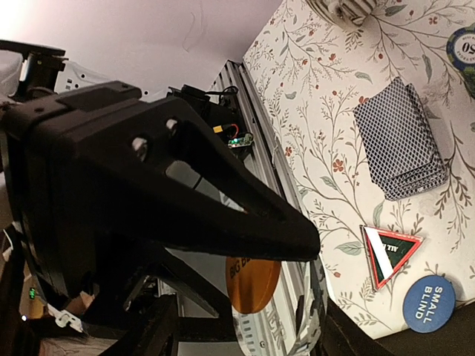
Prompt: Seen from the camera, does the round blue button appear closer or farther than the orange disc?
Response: Farther.

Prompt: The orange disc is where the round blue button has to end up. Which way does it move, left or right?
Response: Left.

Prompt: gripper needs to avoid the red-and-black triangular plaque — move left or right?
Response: Left.

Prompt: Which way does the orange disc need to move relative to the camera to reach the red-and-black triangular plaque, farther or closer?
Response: Farther.

